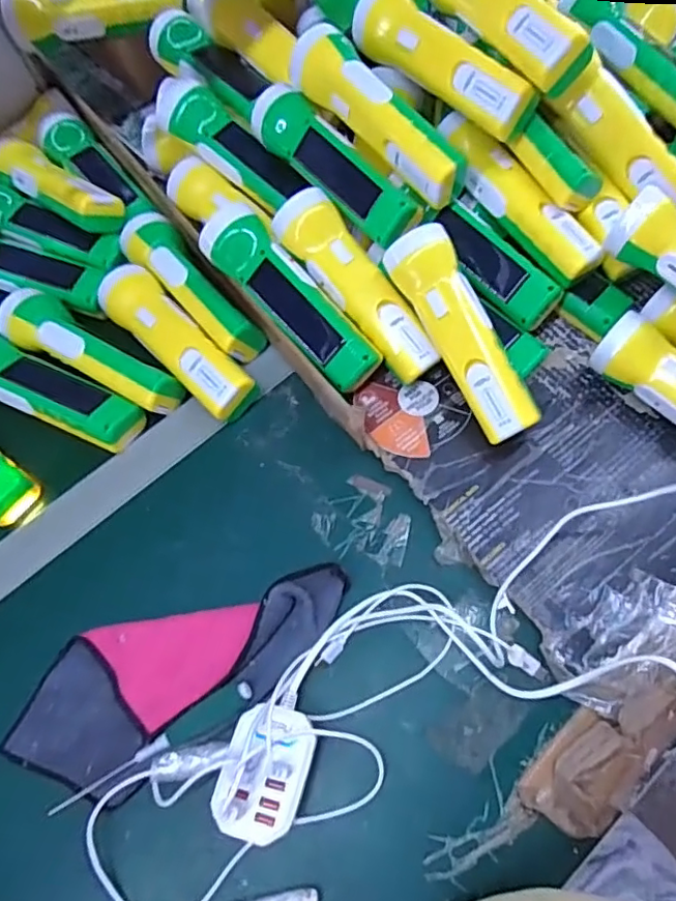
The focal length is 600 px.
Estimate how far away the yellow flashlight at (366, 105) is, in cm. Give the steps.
Edges: (297, 39), (454, 196)
True size ≈ 17.1 cm
Size in pixels = sqrt((454 - 297)^2 + (196 - 39)^2) = 222 px
Distance from the camera = focal length * true size / size in pixels = 600 * 17.1 / 222 = 46.2 cm
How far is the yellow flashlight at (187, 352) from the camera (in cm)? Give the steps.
Edges: (107, 274), (242, 410)
True size ≈ 16.3 cm
Size in pixels = sqrt((242 - 107)^2 + (410 - 274)^2) = 192 px
Distance from the camera = focal length * true size / size in pixels = 600 * 16.3 / 192 = 50.9 cm
